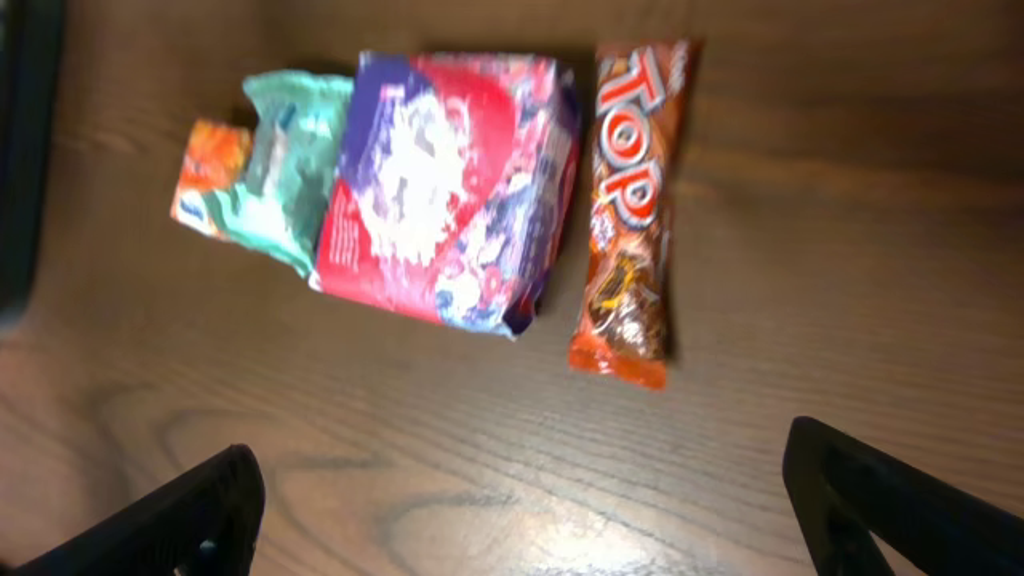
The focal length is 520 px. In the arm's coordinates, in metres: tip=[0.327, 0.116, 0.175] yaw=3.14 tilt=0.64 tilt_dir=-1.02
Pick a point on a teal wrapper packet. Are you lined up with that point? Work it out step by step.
Teal wrapper packet: at (276, 202)
Spot straight below the gripper: (640, 389)
Error right in the image ≈ -0.207 m
Error up in the image ≈ 0.107 m
Image right, in the arm's axes = (cos(yaw), sin(yaw)) = (cos(3.14), sin(3.14)) = (-1.000, 0.002)
Image up, in the arm's axes = (-sin(yaw), cos(yaw)) = (-0.002, -1.000)
Move = error right * image right + error up * image up = -0.207 * (-1.000, 0.002) + 0.107 * (-0.002, -1.000) = (0.207, -0.107) m
Target = tip + move = (0.327, 0.116) + (0.207, -0.107) = (0.534, 0.009) m
Distance to move = sqrt(0.207^2 + (-0.107)^2) = 0.233 m
Lined up (within 0.02 m)? 0.233 >= 0.02, so no
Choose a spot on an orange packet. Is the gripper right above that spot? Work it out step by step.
Orange packet: at (645, 71)
Spot straight below the gripper: (640, 389)
Error right in the image ≈ 0.010 m
Error up in the image ≈ 0.156 m
Image right, in the arm's axes = (cos(yaw), sin(yaw)) = (cos(3.14), sin(3.14)) = (-1.000, 0.002)
Image up, in the arm's axes = (-sin(yaw), cos(yaw)) = (-0.002, -1.000)
Move = error right * image right + error up * image up = 0.010 * (-1.000, 0.002) + 0.156 * (-0.002, -1.000) = (-0.010, -0.156) m
Target = tip + move = (0.327, 0.116) + (-0.010, -0.156) = (0.317, -0.040) m
Distance to move = sqrt((-0.010)^2 + (-0.156)^2) = 0.156 m
Lined up (within 0.02 m)? 0.156 >= 0.02, so no
